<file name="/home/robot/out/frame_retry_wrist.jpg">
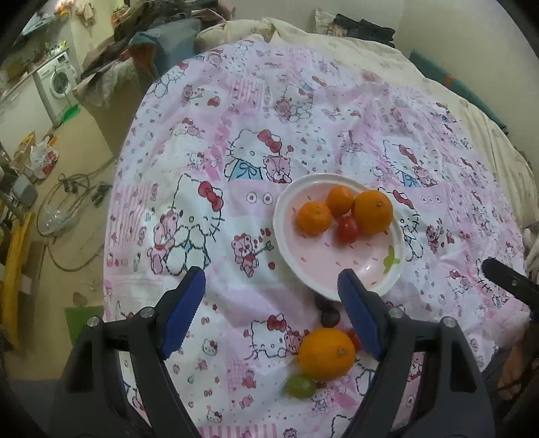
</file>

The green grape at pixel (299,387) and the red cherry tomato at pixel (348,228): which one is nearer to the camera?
The nearer to the camera, of the green grape at pixel (299,387) and the red cherry tomato at pixel (348,228), is the green grape.
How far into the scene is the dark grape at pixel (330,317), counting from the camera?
The depth at the dark grape at pixel (330,317) is 8.5 inches.
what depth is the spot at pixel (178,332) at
The range from the camera to the spot at pixel (178,332) is 2.8 inches.
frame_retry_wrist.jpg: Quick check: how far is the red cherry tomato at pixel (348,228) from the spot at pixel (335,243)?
From the red cherry tomato at pixel (348,228) to the spot at pixel (335,243) it is 1.1 inches.
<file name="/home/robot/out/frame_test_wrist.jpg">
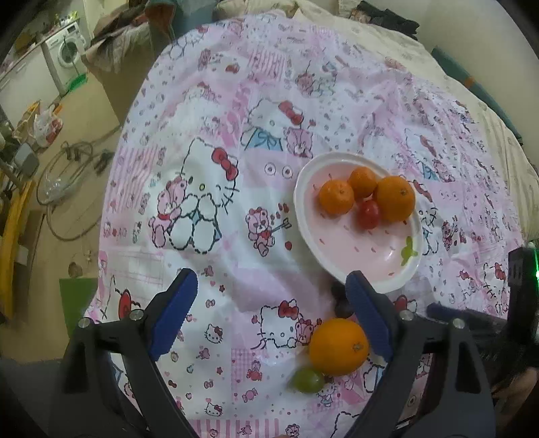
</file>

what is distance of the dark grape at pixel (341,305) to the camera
Measured from the camera, the dark grape at pixel (341,305) is 7.9 inches away.
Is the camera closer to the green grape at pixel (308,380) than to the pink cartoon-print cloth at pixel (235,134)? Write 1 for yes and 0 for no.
1
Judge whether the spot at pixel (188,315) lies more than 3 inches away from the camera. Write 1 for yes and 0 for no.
1
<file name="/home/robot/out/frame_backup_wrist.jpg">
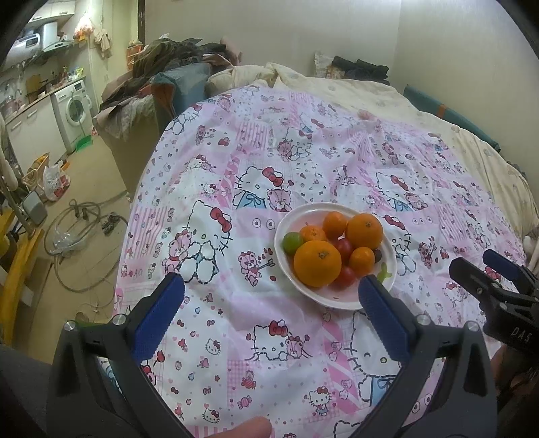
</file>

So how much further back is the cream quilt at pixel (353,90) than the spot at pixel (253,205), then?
The camera's distance to the cream quilt at pixel (353,90) is greater than its distance to the spot at pixel (253,205) by 27.9 inches.
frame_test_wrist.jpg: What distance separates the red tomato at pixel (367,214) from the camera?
The red tomato at pixel (367,214) sits 9.6 inches from the camera.
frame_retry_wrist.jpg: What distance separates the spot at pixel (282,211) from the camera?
The camera sees the spot at pixel (282,211) at a depth of 10.7 inches.
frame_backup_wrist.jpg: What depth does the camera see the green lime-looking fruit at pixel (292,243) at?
The z-distance from the camera to the green lime-looking fruit at pixel (292,243) is 11.3 inches.
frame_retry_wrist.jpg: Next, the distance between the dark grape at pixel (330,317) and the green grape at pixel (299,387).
Straight-line distance, the dark grape at pixel (330,317) to the green grape at pixel (299,387): 3.5 inches.
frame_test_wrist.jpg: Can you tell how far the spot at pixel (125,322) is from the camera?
The spot at pixel (125,322) sits 2.4 inches from the camera.
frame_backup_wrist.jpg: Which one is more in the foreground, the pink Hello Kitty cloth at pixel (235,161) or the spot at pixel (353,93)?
Of the pink Hello Kitty cloth at pixel (235,161) and the spot at pixel (353,93), the lower depth value goes to the pink Hello Kitty cloth at pixel (235,161).
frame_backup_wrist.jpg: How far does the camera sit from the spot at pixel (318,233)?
The estimated depth of the spot at pixel (318,233) from the camera is 11.9 inches.
